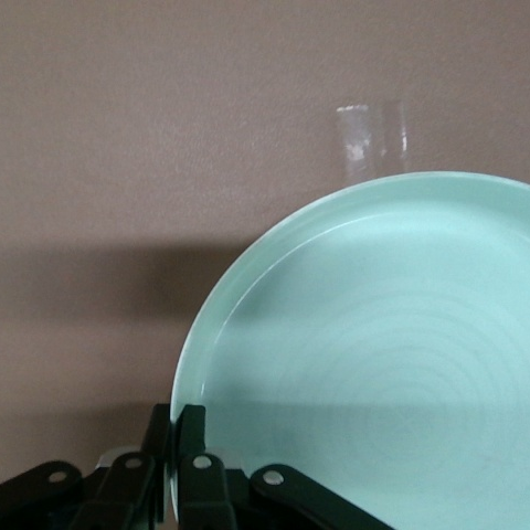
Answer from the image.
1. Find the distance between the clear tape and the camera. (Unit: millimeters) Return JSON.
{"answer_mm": 147}
